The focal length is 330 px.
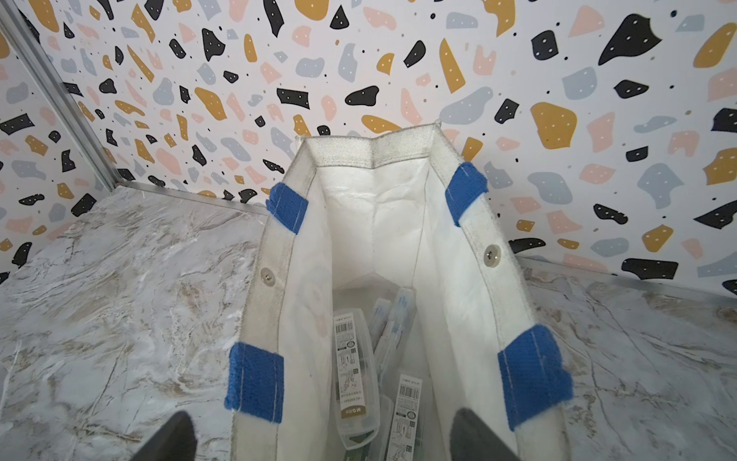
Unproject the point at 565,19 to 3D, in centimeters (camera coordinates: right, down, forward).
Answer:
(19.1, -19.4, 36.3)

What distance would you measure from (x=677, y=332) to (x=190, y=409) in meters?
0.584

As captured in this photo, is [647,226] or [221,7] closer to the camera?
[221,7]

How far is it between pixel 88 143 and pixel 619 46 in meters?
0.916

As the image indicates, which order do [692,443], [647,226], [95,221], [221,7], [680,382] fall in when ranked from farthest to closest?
1. [95,221]
2. [647,226]
3. [221,7]
4. [680,382]
5. [692,443]

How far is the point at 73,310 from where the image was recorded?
46.6 centimetres

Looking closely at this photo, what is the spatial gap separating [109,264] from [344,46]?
51.9 cm

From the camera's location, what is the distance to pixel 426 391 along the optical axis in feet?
1.237

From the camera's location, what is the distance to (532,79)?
0.404m

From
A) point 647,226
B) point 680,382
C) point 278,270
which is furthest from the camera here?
point 647,226

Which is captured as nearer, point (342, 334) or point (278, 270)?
point (278, 270)

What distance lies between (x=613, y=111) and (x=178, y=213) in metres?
0.687

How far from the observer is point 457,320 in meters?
0.264

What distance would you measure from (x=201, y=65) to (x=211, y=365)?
42.2cm

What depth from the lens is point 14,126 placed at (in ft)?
1.789

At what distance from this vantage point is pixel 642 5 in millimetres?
344

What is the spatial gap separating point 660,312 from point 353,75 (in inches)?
18.71

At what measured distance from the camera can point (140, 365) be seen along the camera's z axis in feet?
1.332

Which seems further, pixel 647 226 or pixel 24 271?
pixel 24 271

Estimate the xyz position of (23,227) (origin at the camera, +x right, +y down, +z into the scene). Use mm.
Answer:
(-698, -7, 581)

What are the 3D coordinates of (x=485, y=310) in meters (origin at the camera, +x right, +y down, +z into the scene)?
(0.073, 0.048, 0.227)

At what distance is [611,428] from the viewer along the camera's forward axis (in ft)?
1.207

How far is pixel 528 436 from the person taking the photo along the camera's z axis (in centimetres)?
16.7
